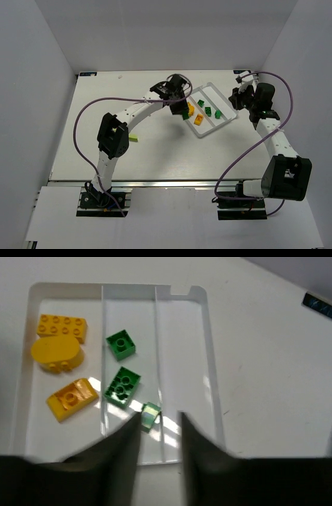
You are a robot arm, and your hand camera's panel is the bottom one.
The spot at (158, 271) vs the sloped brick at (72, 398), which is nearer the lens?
The sloped brick at (72, 398)
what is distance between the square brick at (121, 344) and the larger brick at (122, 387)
Approximately 2.9 inches
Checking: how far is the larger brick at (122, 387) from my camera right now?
Approximately 12.7 inches
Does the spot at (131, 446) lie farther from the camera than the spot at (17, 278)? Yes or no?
No
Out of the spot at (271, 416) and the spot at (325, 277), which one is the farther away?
The spot at (325, 277)
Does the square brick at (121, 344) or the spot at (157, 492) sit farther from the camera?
The square brick at (121, 344)
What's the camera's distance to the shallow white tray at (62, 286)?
Approximately 14.0 inches
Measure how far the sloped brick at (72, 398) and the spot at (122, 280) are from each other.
Approximately 8.6 inches
